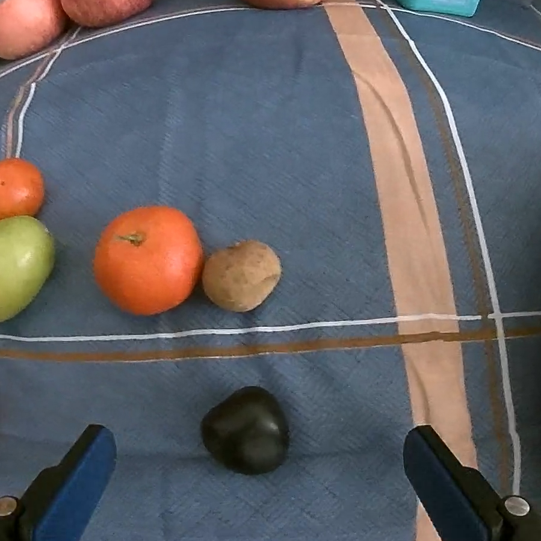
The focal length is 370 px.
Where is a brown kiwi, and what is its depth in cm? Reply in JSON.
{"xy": [241, 275], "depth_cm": 12.1}
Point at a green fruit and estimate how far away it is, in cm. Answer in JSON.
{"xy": [4, 268], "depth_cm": 11.9}
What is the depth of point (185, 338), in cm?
13.7
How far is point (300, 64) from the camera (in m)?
0.160
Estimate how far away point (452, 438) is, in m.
0.121
